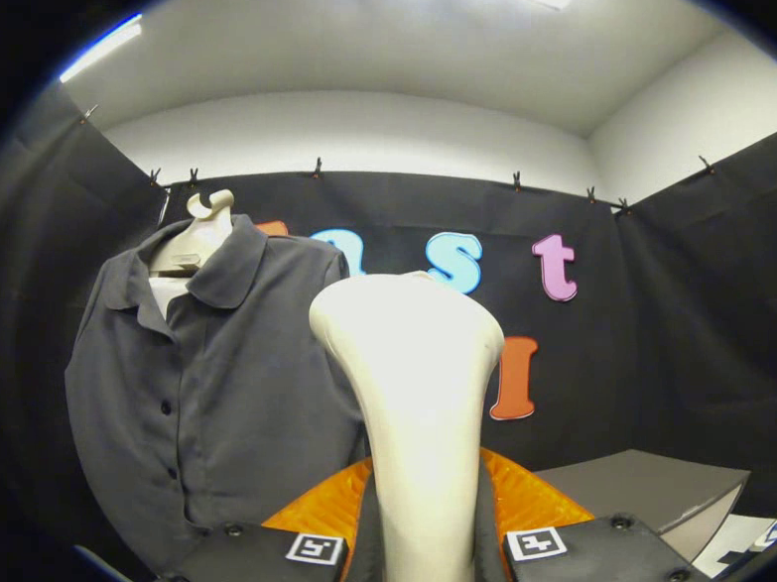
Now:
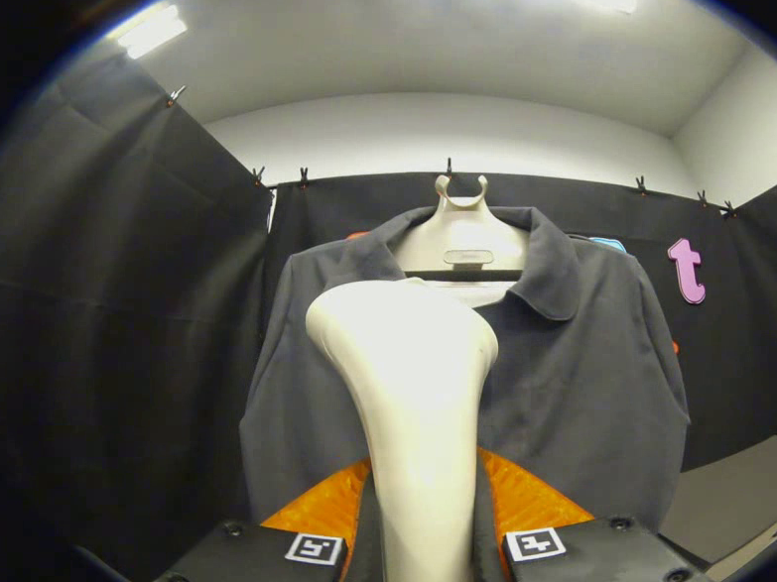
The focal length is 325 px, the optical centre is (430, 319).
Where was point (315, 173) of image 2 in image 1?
[204, 173]
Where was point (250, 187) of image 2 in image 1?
[146, 188]
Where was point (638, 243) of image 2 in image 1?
[499, 238]
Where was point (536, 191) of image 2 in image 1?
[399, 188]
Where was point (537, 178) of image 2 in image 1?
[404, 176]
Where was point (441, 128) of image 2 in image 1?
[339, 127]
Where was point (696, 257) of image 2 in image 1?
[568, 253]
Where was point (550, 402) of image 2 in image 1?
[203, 369]
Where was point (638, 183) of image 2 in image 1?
[514, 179]
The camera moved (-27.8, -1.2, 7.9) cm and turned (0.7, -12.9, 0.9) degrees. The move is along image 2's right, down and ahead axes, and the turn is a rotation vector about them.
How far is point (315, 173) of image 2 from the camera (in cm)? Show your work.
Same point in image 1: (204, 173)
Lens distortion: too large to triangulate
Depth by eye ≈ 134.3 cm
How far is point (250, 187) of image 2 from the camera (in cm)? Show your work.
Same point in image 1: (146, 188)
Lens distortion: too large to triangulate
Depth by eye ≈ 98.8 cm
